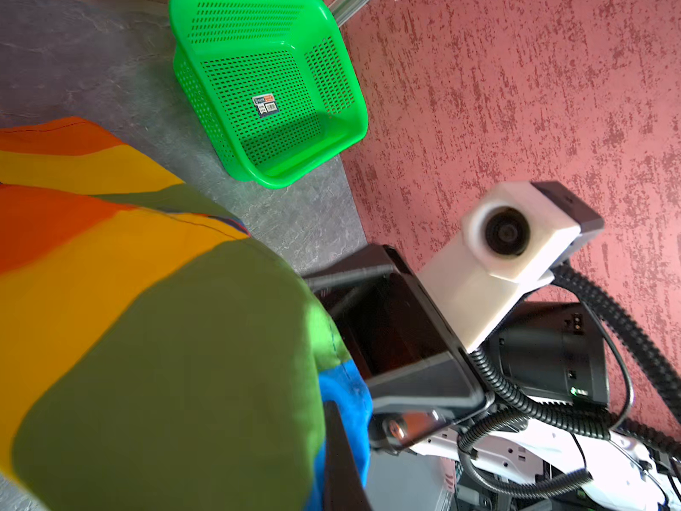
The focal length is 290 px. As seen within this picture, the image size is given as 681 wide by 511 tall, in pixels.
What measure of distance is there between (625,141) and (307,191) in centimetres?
53.8

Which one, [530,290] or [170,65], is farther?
[170,65]

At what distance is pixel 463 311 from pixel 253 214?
418mm

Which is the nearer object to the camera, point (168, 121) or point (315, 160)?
point (168, 121)

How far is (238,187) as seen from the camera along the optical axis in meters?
0.482

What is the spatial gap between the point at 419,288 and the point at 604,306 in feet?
0.259

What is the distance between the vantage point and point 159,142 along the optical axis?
0.390 meters

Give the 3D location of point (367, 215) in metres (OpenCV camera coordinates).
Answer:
(0.071, -0.105, 0.811)

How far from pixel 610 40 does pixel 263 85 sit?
1.829 feet

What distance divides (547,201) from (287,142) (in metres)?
0.524

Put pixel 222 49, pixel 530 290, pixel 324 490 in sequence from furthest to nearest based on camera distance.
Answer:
1. pixel 222 49
2. pixel 530 290
3. pixel 324 490

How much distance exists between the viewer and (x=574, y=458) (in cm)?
30.0

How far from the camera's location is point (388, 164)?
28.61 inches

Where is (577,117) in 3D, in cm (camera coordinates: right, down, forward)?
(39.5, -21.7, 51.8)

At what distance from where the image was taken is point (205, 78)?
351 millimetres

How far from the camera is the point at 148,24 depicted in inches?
15.58

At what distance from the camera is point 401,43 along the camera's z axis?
24.27 inches

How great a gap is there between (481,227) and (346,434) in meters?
0.108

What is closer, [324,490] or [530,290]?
[324,490]

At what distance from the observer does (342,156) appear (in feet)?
2.589

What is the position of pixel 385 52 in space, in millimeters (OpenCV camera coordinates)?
(96, -414, 639)

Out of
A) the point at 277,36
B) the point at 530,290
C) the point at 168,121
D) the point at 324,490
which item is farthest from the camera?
the point at 277,36

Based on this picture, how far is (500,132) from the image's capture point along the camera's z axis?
58.2 cm
